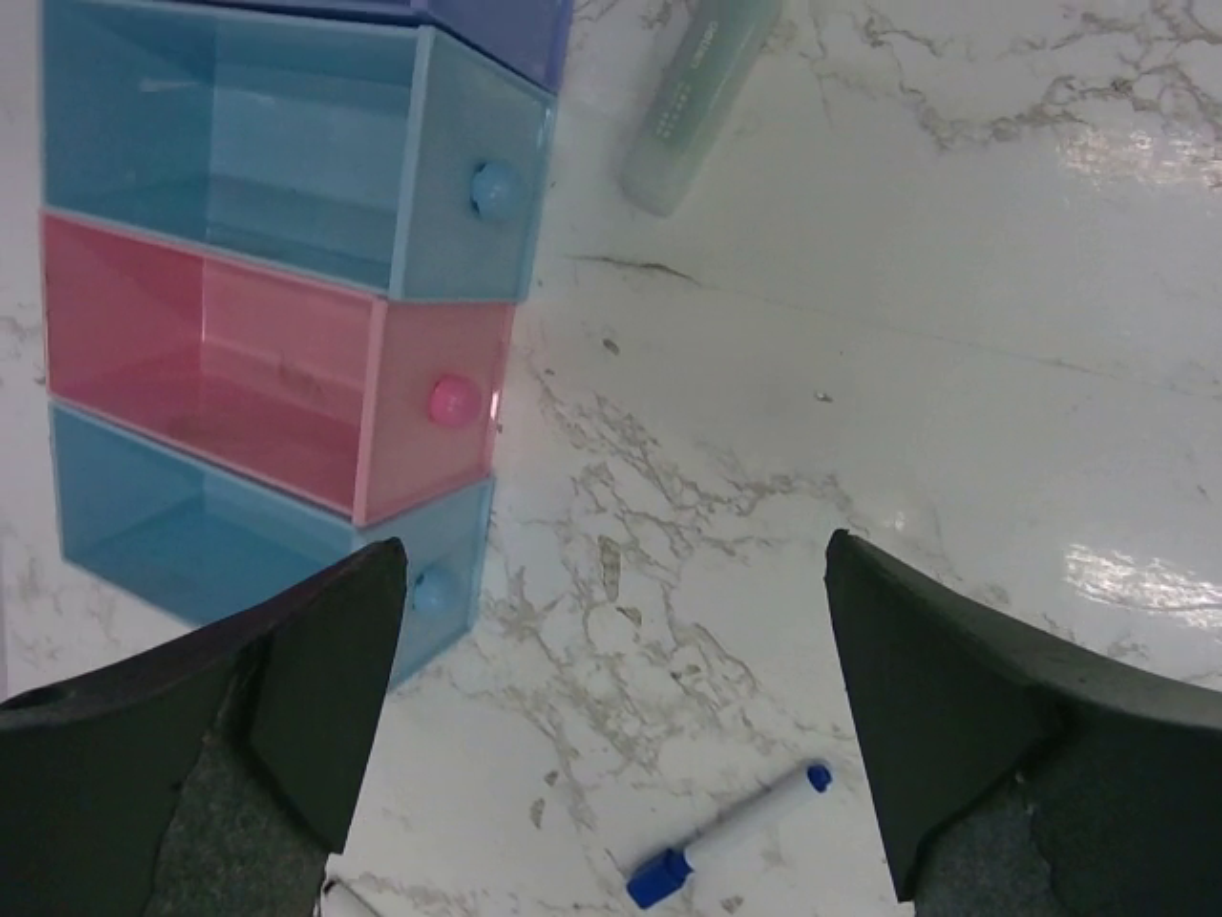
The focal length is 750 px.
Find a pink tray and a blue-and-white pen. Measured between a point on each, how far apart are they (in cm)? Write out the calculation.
Pink tray: at (138, 316), depth: about 32.3 cm
Blue-and-white pen: at (659, 877), depth: about 30.3 cm
Offset across the image: about 32.5 cm
Depth offset = 32.3 - 30.3 = 2.0 cm
Straight-line distance = sqrt(offset across the image^2 + depth offset^2) = sqrt(32.5^2 + 2.0^2) = 32.6 cm
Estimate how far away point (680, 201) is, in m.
0.257
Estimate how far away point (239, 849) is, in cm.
8.4
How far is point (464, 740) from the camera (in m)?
0.345
